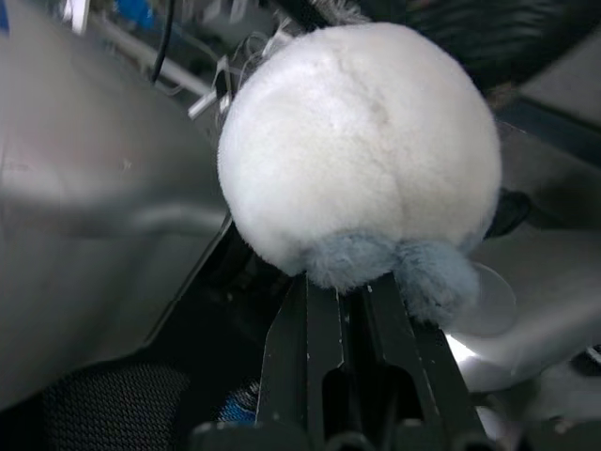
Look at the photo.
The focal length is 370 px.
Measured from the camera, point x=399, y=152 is 7.2 cm away.
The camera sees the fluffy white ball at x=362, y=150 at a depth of 7.2 cm.
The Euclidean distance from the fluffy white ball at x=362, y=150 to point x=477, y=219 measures 3.0 cm.
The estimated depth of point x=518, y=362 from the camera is 24.4 cm.
